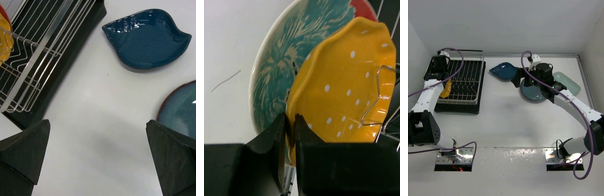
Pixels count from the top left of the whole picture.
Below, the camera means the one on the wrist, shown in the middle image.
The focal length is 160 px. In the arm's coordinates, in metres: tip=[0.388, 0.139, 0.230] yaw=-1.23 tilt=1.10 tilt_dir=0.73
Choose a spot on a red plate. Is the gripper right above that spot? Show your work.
Red plate: at (363, 10)
Where the gripper would land: (309, 117)
Error right in the image ≈ 0.051 m
Error up in the image ≈ 0.125 m
Image right, in the arm's axes = (cos(yaw), sin(yaw)) = (cos(-1.23), sin(-1.23)) = (0.334, -0.942)
Image up, in the arm's axes = (-sin(yaw), cos(yaw)) = (0.942, 0.334)
Move = error right × image right + error up × image up = 0.051 × (0.334, -0.942) + 0.125 × (0.942, 0.334) = (0.135, -0.006) m
Target = tip + move = (0.388, 0.139) + (0.135, -0.006) = (0.523, 0.133) m
Distance to move = √(0.135² + (-0.006)²) = 0.135 m
Lined up (within 0.02 m)? 0.135 ≥ 0.02, so no
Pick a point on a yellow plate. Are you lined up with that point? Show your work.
Yellow plate: at (347, 94)
Where the gripper would land: (309, 117)
Error right in the image ≈ 0.026 m
Error up in the image ≈ 0.027 m
Image right, in the arm's axes = (cos(yaw), sin(yaw)) = (cos(-1.23), sin(-1.23)) = (0.334, -0.942)
Image up, in the arm's axes = (-sin(yaw), cos(yaw)) = (0.942, 0.334)
Move = error right × image right + error up × image up = 0.026 × (0.334, -0.942) + 0.027 × (0.942, 0.334) = (0.034, -0.015) m
Target = tip + move = (0.388, 0.139) + (0.034, -0.015) = (0.422, 0.124) m
Distance to move = √(0.034² + (-0.015)²) = 0.037 m
Lined up (within 0.02 m)? 0.037 ≥ 0.02, so no
